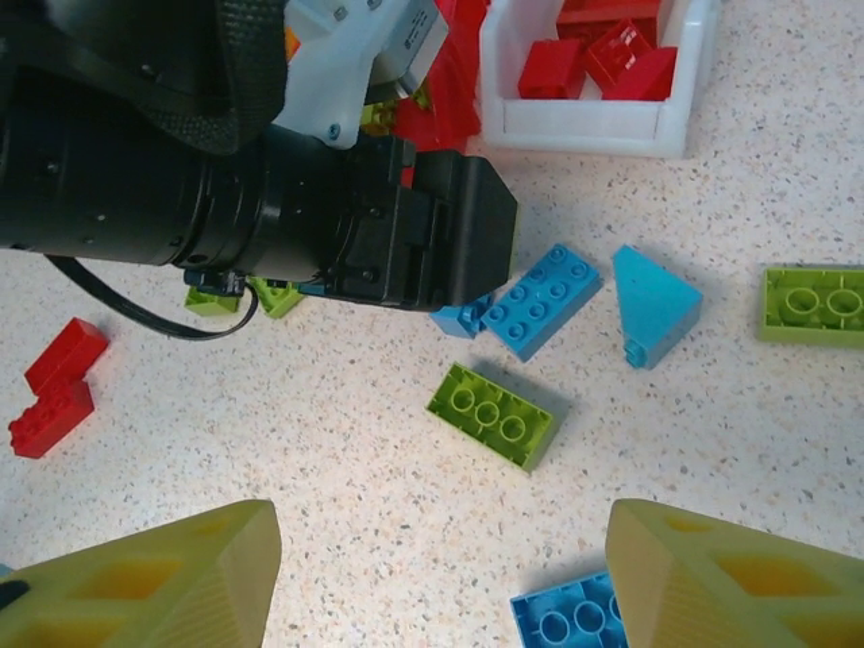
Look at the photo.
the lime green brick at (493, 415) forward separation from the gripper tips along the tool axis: 17 centimetres
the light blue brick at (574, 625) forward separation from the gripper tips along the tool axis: 8 centimetres
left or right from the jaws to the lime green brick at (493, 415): right
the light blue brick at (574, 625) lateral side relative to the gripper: right
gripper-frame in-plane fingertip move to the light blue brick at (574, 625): right 6 centimetres, down 15 centimetres
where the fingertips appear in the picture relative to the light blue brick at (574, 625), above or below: above
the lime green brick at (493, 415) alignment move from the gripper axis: right 3 centimetres, down 10 centimetres
